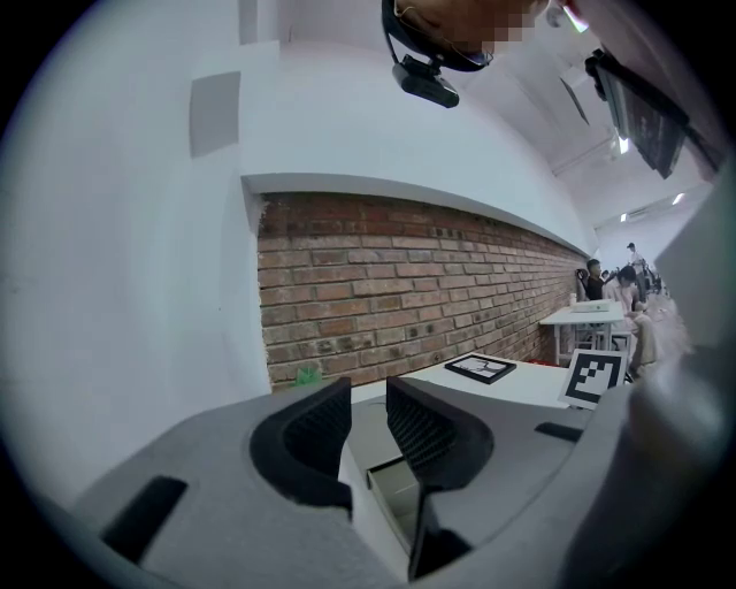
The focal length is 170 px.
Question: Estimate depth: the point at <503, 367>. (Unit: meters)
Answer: 0.456 meters.

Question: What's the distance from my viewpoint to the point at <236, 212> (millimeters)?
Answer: 365 millimeters.

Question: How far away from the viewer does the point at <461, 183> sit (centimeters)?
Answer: 62.2 centimeters.

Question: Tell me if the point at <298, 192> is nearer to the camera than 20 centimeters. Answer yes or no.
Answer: No.

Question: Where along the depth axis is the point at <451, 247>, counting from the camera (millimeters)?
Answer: 746 millimeters.

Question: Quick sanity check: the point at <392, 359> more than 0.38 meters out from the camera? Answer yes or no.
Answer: Yes.

